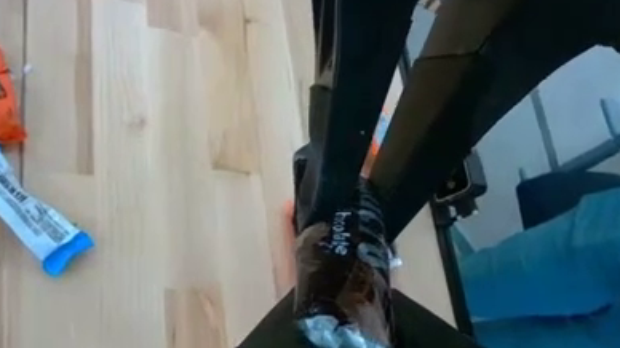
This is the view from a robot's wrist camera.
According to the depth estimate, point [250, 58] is 47.0 cm from the camera.
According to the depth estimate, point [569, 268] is 80.2 cm from the camera.
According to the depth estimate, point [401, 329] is 8.3 cm from the camera.
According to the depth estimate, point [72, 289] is 31.7 cm from the camera.
